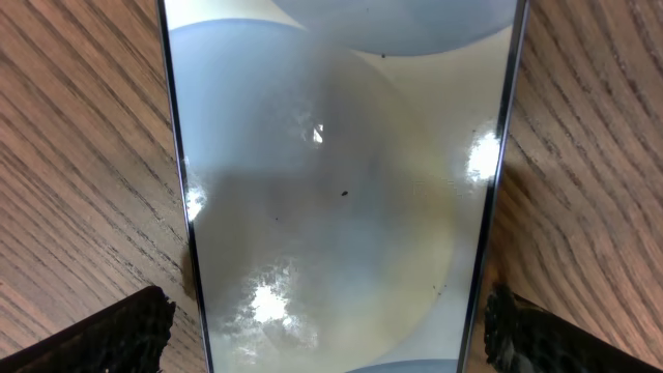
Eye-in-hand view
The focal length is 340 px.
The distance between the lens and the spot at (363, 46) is 71 millimetres.
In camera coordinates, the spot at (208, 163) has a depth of 82 millimetres.
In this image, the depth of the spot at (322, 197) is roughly 83 millimetres.
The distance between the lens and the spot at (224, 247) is 89 millimetres.
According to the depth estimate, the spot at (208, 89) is 76 millimetres from the camera.
